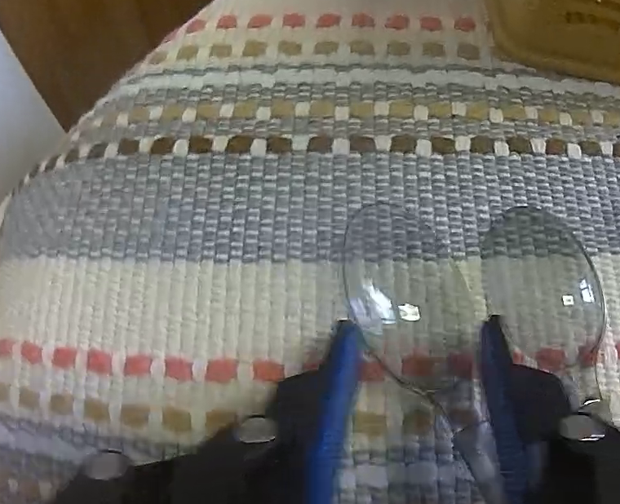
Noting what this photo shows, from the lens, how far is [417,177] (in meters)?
0.148

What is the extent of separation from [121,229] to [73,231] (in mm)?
18

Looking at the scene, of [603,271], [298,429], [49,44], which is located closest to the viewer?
[298,429]

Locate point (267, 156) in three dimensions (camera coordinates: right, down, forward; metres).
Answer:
(-0.014, -0.029, 0.155)

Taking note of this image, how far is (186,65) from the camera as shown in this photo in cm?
17.1

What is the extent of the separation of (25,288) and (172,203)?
0.197 feet

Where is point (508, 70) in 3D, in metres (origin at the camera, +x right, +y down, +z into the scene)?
(0.069, -0.065, 0.160)

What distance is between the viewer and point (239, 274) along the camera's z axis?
14.3 cm

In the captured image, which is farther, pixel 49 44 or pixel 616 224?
pixel 49 44

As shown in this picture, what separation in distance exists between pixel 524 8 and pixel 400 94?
0.053m

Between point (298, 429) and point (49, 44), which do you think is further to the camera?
point (49, 44)

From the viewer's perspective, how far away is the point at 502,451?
8.3 cm

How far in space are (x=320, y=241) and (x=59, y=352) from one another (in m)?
0.089

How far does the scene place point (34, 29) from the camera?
1.324 ft

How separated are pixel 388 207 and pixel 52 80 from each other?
48.3 cm

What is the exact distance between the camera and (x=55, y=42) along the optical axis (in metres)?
0.424

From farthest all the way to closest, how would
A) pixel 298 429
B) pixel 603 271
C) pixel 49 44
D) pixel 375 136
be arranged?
1. pixel 49 44
2. pixel 375 136
3. pixel 603 271
4. pixel 298 429

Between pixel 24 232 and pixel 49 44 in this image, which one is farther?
pixel 49 44

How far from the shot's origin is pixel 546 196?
14.3 cm

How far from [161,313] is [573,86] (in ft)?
0.520

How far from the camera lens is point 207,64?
17.1 cm

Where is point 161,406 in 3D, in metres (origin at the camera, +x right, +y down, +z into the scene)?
(-0.043, 0.043, 0.132)

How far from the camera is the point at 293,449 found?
84mm
